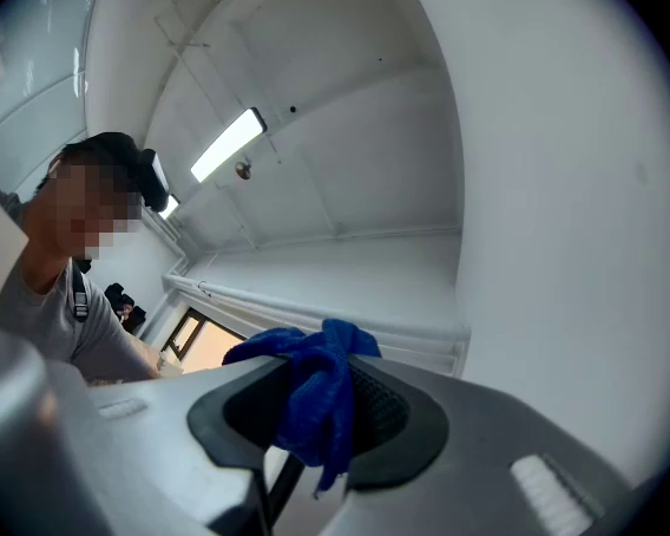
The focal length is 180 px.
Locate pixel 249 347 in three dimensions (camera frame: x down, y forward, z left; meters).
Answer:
(0.052, 0.101, 0.054)

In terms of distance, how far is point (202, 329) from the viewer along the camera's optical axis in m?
2.74

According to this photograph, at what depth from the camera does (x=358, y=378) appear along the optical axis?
84 mm

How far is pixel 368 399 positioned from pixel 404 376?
0.02 m

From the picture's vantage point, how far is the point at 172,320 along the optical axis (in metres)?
2.84

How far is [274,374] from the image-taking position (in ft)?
0.25

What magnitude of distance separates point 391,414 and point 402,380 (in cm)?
1.5

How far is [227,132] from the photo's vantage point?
1.09m

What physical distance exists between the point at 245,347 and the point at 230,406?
0.180 ft

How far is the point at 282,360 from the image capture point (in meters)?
0.09

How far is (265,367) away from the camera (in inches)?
3.00

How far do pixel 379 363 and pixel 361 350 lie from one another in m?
0.02

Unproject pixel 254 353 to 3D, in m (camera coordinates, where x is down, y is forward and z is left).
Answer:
(0.055, 0.100, 0.050)

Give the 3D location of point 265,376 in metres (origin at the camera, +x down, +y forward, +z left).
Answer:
(0.049, 0.070, 0.030)

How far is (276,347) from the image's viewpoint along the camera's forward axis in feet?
0.33

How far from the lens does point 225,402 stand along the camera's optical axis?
0.156 ft
